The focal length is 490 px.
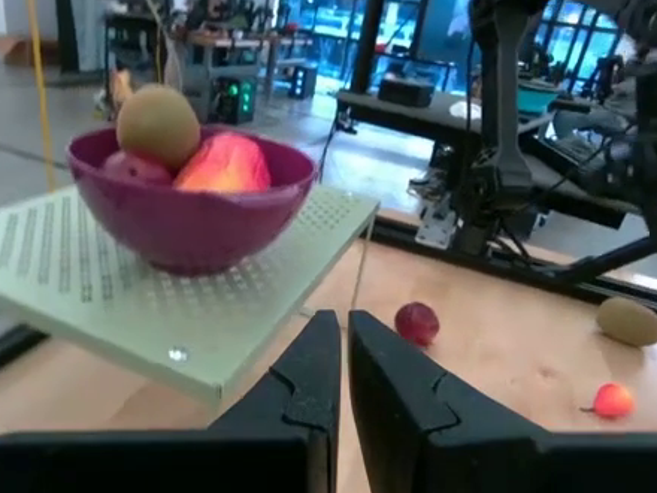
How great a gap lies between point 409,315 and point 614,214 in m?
0.734

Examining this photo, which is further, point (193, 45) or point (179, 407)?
point (193, 45)

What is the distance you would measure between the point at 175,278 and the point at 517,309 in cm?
51.1

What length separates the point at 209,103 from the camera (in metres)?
4.966

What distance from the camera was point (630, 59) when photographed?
1.752 feet

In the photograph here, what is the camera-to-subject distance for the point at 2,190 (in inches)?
104.49

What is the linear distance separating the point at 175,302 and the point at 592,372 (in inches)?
19.46

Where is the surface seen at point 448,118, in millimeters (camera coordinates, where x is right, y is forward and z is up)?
(291, 1198, 312)

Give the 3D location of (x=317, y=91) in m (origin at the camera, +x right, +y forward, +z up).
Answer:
(-0.128, 5.258, 1.686)

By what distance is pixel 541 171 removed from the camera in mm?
1148

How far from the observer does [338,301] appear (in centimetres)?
60.1

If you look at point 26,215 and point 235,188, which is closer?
point 235,188

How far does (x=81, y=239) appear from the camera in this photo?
1.031 ft

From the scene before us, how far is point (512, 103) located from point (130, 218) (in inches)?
24.44

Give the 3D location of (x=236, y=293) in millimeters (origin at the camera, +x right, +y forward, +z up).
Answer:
(-55, 288, -28)

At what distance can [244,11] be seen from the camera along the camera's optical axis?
476.9 centimetres

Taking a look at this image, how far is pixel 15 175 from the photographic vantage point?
112.57 inches

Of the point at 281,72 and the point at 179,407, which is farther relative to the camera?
the point at 281,72

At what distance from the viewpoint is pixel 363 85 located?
1323 mm

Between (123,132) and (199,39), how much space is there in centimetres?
490.6

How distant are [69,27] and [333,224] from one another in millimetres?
5708

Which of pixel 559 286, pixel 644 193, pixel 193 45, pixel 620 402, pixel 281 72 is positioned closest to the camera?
pixel 620 402

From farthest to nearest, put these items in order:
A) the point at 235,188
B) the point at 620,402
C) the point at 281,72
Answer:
the point at 281,72 → the point at 620,402 → the point at 235,188
